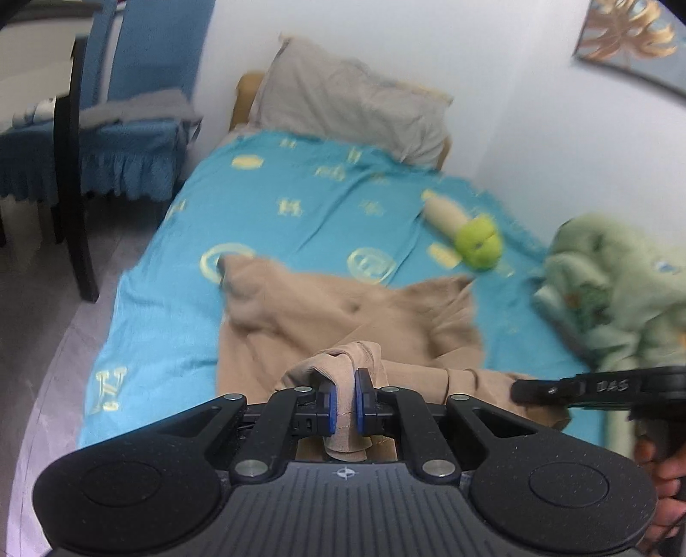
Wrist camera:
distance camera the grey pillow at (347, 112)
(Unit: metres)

roughly 0.916 m

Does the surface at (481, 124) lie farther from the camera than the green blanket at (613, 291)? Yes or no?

yes

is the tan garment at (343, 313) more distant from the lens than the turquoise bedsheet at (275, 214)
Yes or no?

no

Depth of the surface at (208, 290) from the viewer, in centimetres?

roughly 33.7 cm

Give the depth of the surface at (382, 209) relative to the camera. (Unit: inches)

roughly 25.7 in

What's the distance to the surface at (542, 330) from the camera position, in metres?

roughly 0.530 m

